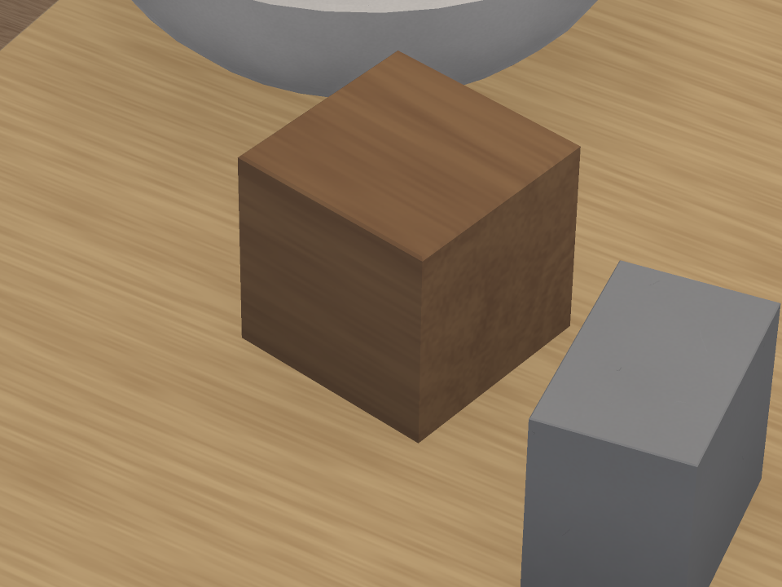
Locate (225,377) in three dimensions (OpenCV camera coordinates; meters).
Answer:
(-0.038, 0.019, 0.791)

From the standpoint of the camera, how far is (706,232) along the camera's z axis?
833 millimetres

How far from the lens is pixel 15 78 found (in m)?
0.88

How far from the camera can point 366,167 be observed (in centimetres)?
76.3

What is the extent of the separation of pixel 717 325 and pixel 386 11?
13.0cm

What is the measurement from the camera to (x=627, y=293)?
2.409 feet

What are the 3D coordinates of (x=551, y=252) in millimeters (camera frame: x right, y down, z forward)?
(37, -9, 782)

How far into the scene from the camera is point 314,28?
0.81 metres

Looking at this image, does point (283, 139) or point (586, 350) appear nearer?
point (586, 350)

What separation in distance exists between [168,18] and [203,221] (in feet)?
0.17

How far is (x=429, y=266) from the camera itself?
29.22 inches

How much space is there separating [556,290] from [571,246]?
11 millimetres

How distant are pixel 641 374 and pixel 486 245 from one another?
0.06 m

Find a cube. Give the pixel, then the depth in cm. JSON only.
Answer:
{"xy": [407, 243], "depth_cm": 74.2}

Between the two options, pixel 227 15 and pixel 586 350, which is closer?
pixel 586 350

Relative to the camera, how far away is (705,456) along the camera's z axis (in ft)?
2.29

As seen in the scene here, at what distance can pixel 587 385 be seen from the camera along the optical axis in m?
0.71

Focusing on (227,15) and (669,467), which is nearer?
(669,467)
